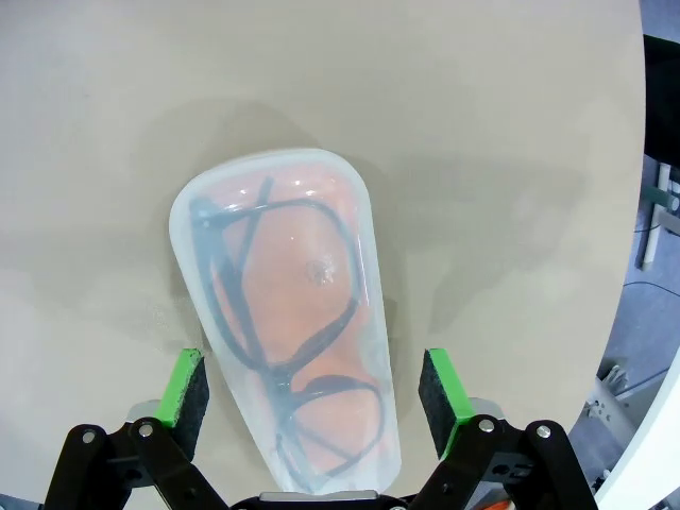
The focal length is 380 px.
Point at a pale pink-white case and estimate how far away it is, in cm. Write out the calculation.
Position in the image: (282, 308)
Endpoints: (206, 337), (383, 313)
Apparent size = √((383 - 206)² + (337 - 313)²) = 179 px
Actual size ≈ 6.5 cm
Depth = focal length × actual size / apparent size = 380 × 6.5 / 179 = 13.8 cm
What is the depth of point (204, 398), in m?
0.126
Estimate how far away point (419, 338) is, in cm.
16.6
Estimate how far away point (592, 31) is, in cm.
11.6
